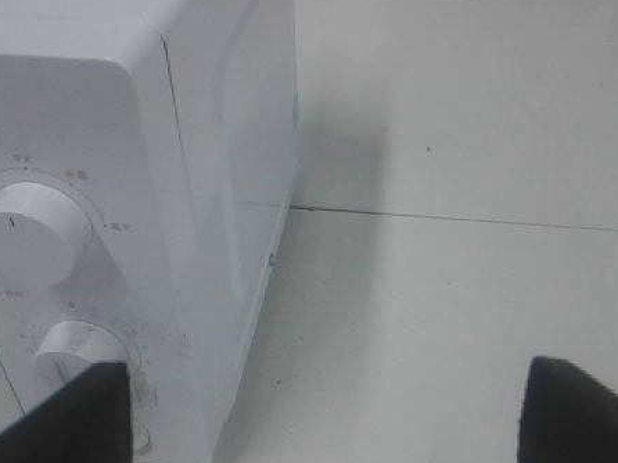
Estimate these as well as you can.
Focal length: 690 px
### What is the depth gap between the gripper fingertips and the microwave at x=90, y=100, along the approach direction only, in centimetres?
13 cm

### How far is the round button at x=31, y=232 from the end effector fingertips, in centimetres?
17 cm

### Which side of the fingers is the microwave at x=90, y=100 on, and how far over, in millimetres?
Left by 75 mm

